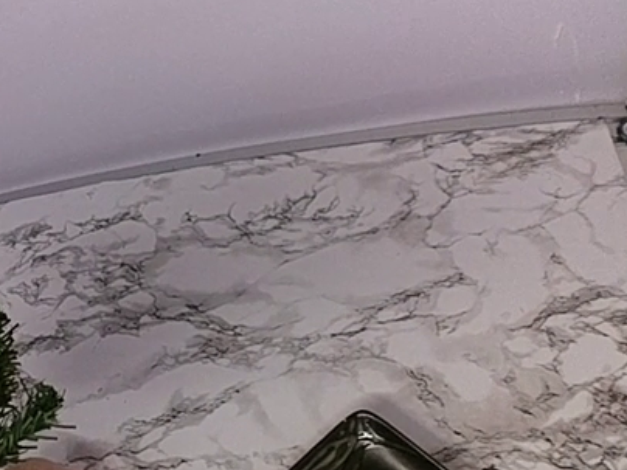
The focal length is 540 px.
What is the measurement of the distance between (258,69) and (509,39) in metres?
0.266

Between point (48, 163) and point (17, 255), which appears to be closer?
point (17, 255)

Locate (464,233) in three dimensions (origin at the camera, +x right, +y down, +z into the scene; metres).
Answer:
(0.139, -0.002, 0.478)

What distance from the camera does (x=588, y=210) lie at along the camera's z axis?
457 mm

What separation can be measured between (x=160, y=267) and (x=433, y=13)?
0.380m

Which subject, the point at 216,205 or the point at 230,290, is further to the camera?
the point at 216,205

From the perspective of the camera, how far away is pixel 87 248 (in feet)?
1.950

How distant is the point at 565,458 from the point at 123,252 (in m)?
0.485

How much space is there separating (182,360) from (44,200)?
1.199 ft

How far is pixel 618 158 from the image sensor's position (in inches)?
18.95

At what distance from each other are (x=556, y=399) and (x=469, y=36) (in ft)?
1.134

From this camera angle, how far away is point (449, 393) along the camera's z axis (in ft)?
1.300

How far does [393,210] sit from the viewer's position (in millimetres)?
514

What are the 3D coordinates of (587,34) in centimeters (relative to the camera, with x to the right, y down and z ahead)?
(28.6, -20.2, 47.8)

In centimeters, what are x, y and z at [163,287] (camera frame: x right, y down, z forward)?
(-15.2, 5.4, 52.9)

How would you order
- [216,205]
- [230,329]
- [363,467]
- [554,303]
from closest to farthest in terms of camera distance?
[363,467]
[554,303]
[230,329]
[216,205]

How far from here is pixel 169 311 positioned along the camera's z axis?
509 mm

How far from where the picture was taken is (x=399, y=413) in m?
0.396

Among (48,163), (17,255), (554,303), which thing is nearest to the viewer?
(554,303)

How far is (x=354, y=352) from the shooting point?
43.7cm

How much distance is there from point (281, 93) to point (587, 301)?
37.7 cm

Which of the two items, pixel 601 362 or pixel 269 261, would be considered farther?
pixel 269 261

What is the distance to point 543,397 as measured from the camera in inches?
14.67
